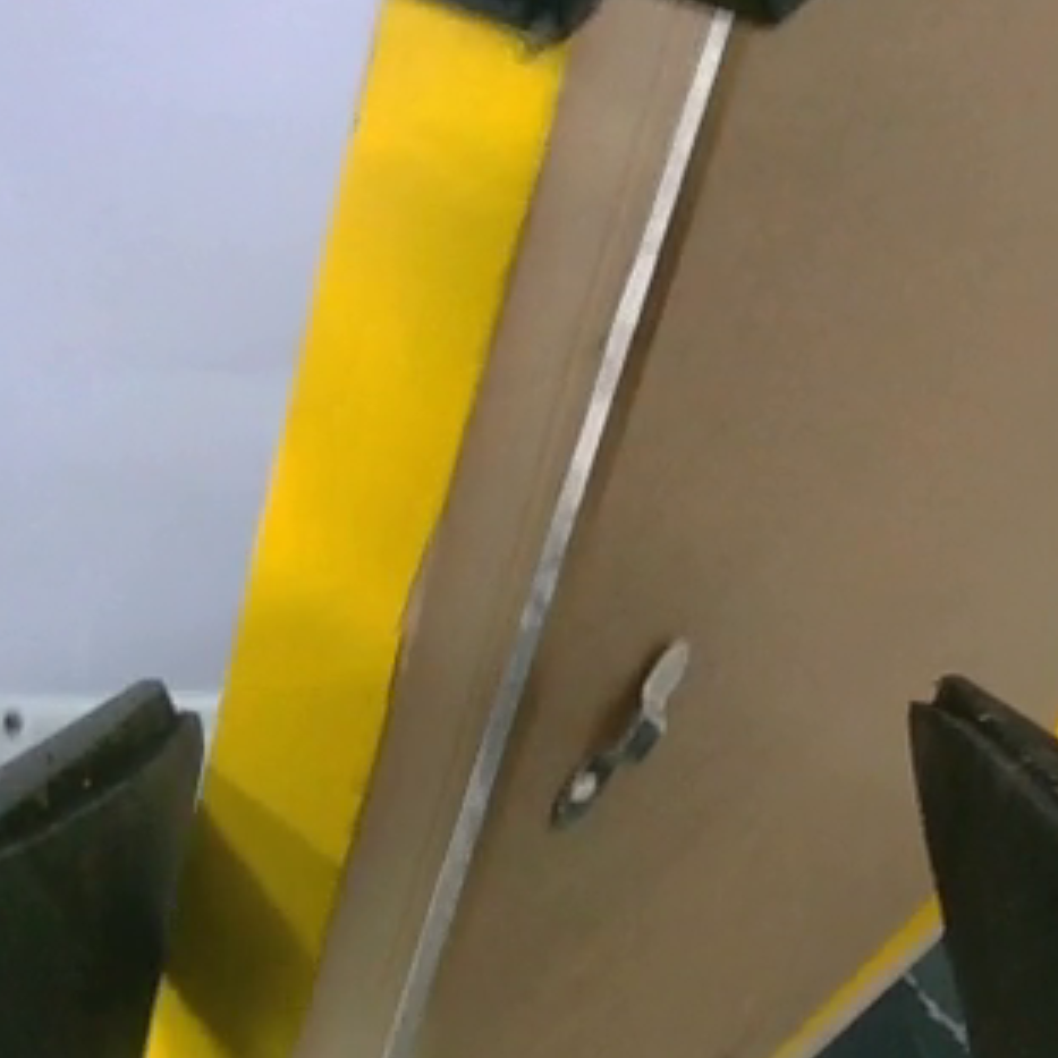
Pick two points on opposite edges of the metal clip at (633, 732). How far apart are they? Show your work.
Real size ≈ 2.5 cm
Edge pixels: (567, 824), (690, 653)
Size in pixels = √((690 - 567)² + (824 - 653)²) = 211 px
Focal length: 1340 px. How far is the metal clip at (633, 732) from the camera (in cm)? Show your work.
Distance from the camera = focal length × real size / size in pixels = 1340 × 2.5 / 211 = 15.9 cm
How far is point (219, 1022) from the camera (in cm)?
14.3
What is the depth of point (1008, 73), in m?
0.165
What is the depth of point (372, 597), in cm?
12.4
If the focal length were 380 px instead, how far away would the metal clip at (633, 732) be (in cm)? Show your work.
Distance from the camera = focal length × real size / size in pixels = 380 × 2.5 / 211 = 4.5 cm
